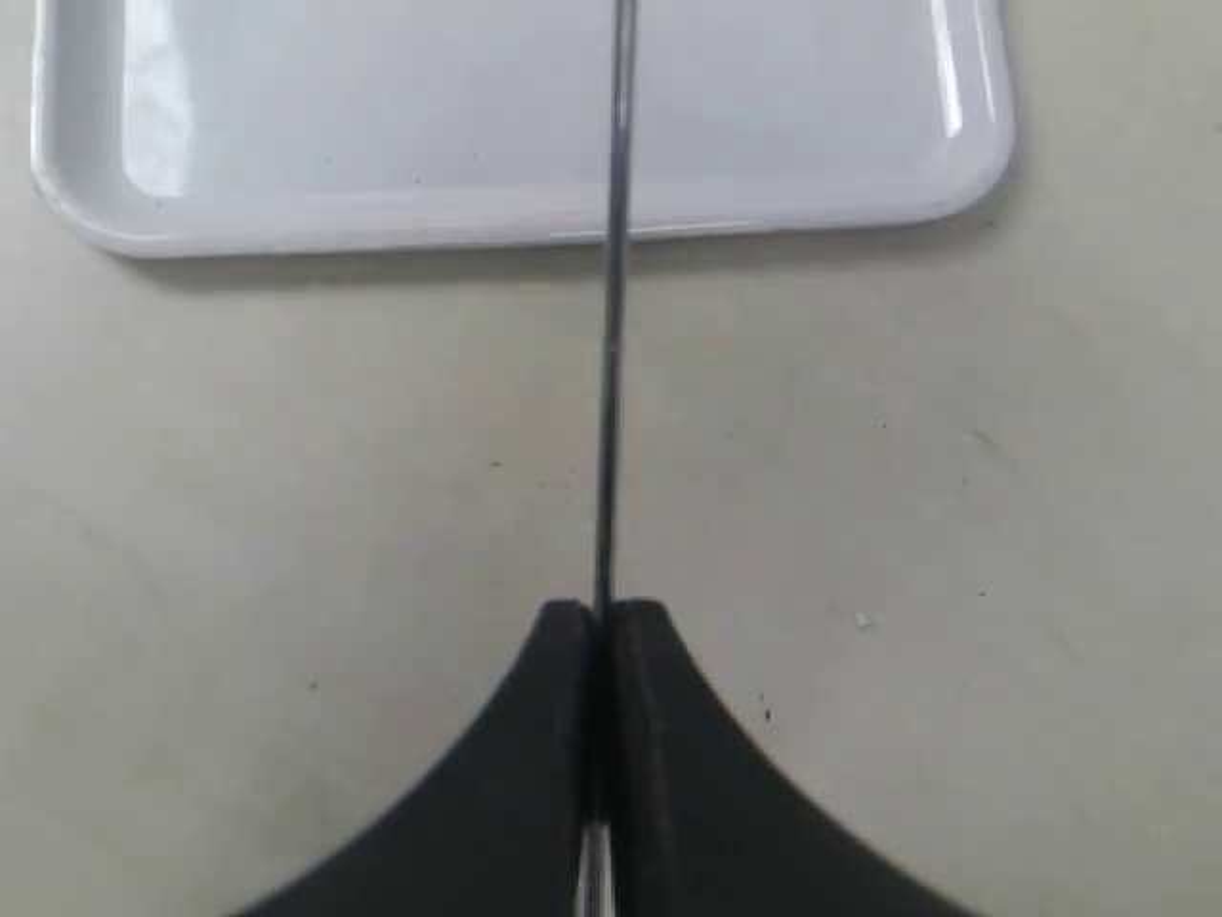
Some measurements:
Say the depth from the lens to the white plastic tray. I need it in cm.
25.7
